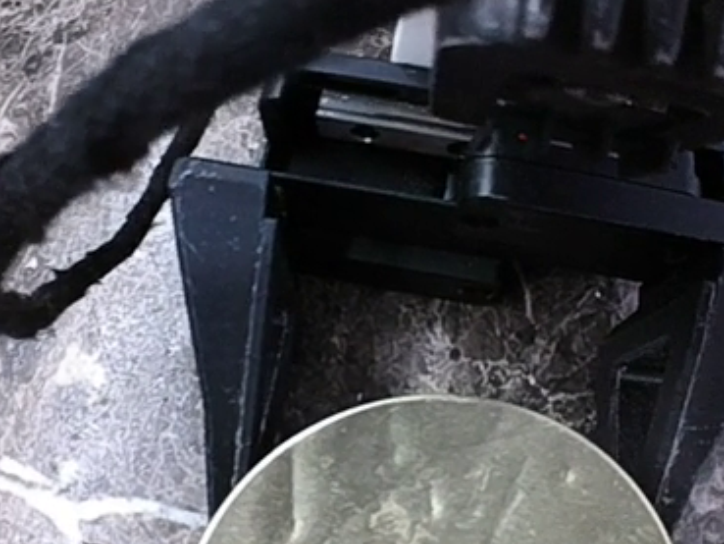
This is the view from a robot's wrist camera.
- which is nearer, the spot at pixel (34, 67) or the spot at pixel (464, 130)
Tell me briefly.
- The spot at pixel (464, 130) is closest.
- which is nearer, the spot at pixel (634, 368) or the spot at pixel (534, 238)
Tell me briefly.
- The spot at pixel (534, 238) is closest.
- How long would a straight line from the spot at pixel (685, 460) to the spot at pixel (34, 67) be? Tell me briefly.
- I'd say 23 cm.
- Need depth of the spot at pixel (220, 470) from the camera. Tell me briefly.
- Depth: 12 cm.
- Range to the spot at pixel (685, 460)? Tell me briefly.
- The spot at pixel (685, 460) sits about 11 cm away.
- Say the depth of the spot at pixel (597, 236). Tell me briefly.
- I'd say 12 cm.
